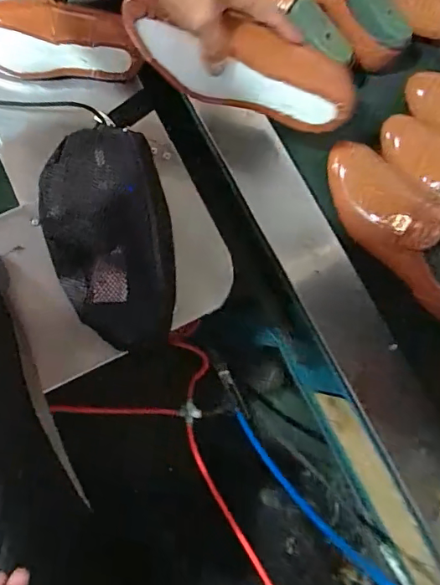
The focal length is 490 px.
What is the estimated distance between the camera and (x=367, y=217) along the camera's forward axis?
0.66 m

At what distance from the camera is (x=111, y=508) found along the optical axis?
4.884ft

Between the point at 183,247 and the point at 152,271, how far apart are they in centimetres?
9.9

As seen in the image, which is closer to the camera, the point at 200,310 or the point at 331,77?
the point at 331,77

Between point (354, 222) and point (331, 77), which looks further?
point (354, 222)

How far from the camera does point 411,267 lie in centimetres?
63.8

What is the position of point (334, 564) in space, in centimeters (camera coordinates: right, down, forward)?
(23.2, 58.6, 127.0)

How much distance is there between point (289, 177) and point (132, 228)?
22.9 cm

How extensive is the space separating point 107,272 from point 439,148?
47.3cm

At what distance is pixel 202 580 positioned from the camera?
4.554 ft

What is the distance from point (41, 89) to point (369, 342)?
53.7 cm

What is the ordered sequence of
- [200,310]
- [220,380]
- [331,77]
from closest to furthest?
[331,77], [200,310], [220,380]

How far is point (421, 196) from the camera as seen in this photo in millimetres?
639

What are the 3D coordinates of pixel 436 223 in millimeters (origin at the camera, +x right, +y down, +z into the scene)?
(240, -90, 615)

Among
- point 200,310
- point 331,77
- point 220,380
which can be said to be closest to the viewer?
point 331,77

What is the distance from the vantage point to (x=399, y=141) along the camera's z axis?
70.2cm

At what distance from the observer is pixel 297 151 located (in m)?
0.69

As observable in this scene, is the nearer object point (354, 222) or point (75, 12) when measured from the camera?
point (75, 12)

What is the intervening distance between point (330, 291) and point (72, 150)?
1.190 ft

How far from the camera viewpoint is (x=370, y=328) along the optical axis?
65.6 centimetres

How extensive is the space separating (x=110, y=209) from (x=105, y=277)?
0.247ft

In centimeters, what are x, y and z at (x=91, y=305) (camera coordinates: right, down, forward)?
(-14.5, 0.9, 53.1)

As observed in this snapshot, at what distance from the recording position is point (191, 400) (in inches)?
37.38
